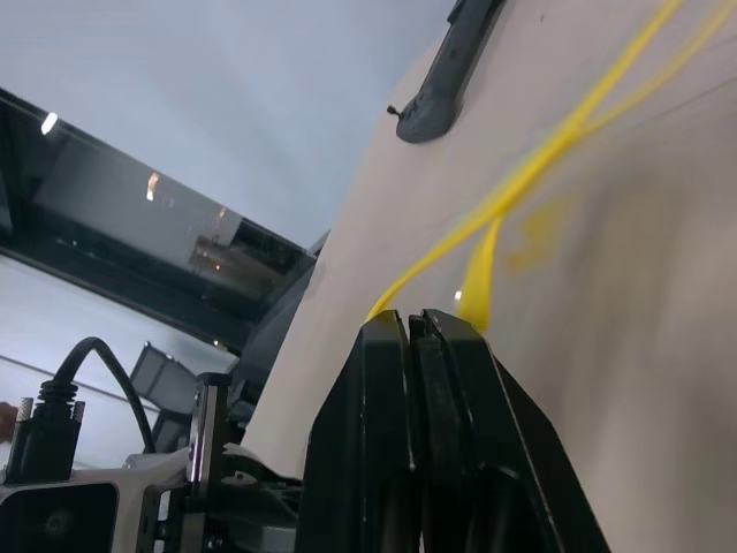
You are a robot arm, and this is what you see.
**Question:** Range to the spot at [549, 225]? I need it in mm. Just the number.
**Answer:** 232

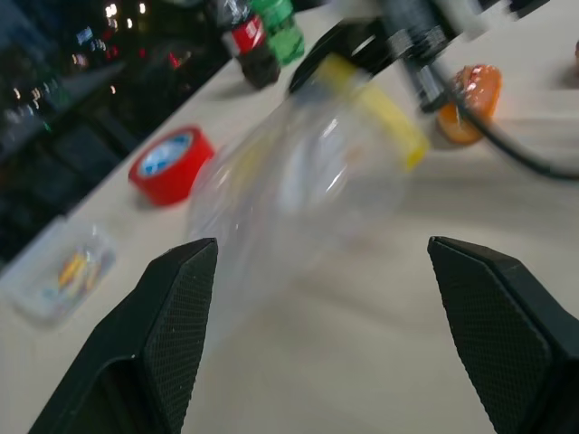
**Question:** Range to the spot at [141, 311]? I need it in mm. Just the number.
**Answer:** 64

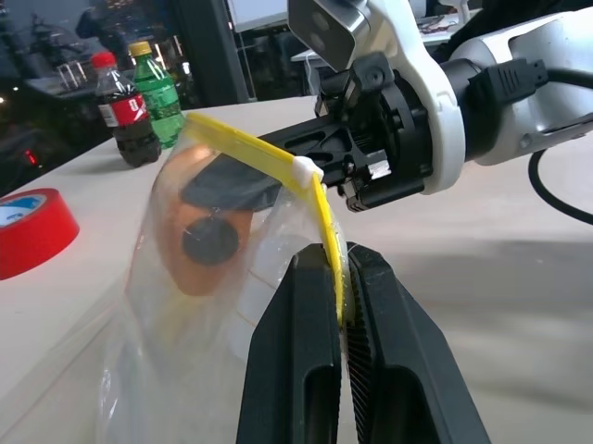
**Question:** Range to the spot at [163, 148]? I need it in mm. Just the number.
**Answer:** 571

